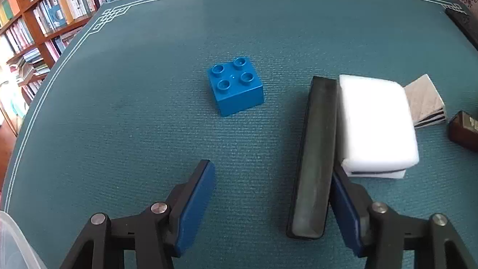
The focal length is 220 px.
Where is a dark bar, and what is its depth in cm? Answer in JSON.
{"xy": [314, 152], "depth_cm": 10.5}
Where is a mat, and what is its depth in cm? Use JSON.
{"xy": [146, 84], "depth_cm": 17.6}
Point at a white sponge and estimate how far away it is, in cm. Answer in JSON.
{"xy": [376, 124], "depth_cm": 11.2}
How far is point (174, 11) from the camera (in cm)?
26.4
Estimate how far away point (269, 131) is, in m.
0.144
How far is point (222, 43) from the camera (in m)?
0.207
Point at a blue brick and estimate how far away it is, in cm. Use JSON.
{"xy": [235, 89], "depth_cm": 14.0}
